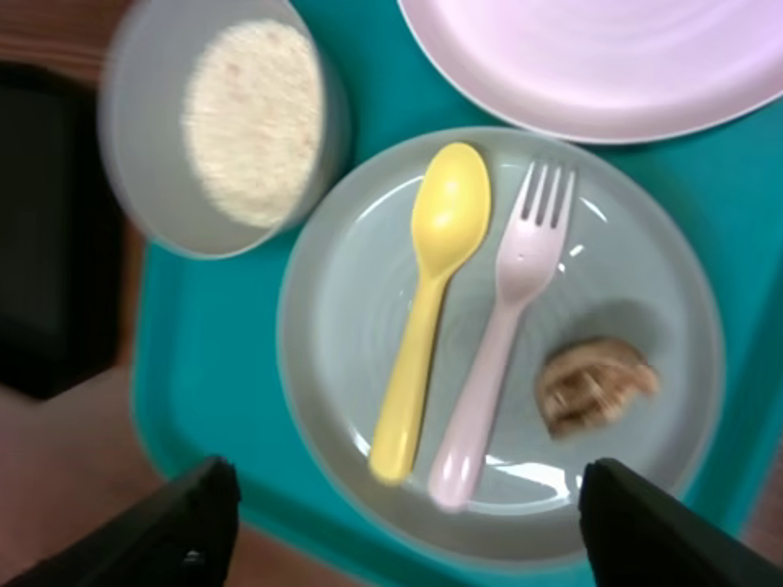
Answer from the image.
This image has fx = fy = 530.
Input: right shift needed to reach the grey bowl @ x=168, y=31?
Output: No.
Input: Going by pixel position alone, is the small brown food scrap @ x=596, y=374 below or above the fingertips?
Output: Above.
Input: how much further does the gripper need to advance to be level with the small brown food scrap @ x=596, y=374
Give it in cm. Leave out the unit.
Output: 10.4
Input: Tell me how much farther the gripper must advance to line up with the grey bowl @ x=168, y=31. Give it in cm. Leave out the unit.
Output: 20.2
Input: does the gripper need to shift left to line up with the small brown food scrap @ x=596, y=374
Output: No.
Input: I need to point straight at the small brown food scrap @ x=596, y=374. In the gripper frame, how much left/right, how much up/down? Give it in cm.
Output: 7.3 right; 4.5 down
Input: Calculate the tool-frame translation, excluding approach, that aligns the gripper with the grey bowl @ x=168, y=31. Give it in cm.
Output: 11.4 left; 8.0 up
